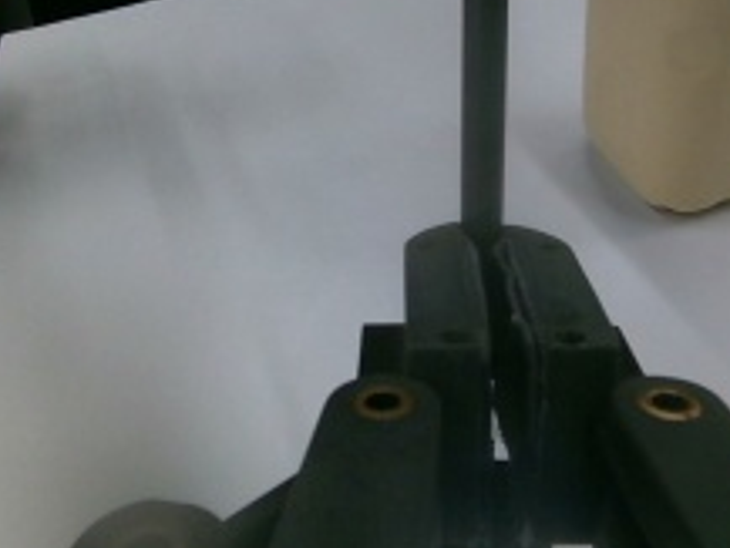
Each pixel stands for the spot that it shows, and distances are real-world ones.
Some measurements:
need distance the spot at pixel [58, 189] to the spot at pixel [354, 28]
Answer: 8.0 inches
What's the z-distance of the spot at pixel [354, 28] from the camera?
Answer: 18.2 inches
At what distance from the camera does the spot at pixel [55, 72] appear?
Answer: 19.2 inches
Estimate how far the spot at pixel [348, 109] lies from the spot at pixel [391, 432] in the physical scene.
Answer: 13.8 inches
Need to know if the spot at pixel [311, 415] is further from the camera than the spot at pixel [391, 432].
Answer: yes
